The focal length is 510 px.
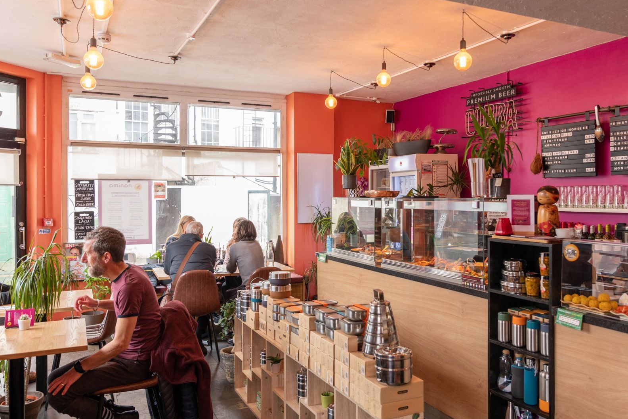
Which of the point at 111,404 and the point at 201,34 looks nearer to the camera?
the point at 111,404

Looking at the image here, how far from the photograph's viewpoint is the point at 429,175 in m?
6.64

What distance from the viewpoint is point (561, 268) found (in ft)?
9.15

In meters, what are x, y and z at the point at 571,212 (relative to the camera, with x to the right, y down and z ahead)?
(2.77, 0.03, 5.34)

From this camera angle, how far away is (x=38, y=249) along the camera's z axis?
255 inches

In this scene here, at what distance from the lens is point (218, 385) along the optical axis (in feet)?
15.3

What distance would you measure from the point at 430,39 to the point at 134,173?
14.3 ft

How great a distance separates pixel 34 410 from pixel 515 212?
143 inches

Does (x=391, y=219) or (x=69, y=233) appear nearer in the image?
(x=391, y=219)

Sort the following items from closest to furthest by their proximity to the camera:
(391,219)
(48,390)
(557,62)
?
(48,390) → (391,219) → (557,62)

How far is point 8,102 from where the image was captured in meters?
6.26

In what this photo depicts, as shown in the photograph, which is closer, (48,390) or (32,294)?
(48,390)

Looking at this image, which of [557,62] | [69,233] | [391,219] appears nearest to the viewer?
[391,219]

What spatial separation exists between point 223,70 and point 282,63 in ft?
2.81

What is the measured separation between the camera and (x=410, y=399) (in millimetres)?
2487

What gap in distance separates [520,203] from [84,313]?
11.3 ft

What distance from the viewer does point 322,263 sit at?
17.7ft

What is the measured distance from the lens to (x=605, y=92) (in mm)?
4950

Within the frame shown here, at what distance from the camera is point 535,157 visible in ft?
18.7

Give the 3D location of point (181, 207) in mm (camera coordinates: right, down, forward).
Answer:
(-1930, -32, 7539)

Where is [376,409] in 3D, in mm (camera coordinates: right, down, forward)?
(305, 962, 2459)

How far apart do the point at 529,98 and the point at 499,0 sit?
3479 mm

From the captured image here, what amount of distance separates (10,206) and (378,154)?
4888 mm
